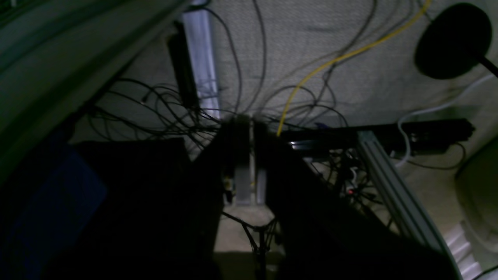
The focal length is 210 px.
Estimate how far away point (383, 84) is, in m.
0.616
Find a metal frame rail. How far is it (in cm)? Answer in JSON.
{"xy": [393, 187], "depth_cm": 57.9}
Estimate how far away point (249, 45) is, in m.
0.531
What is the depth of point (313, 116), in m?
0.701
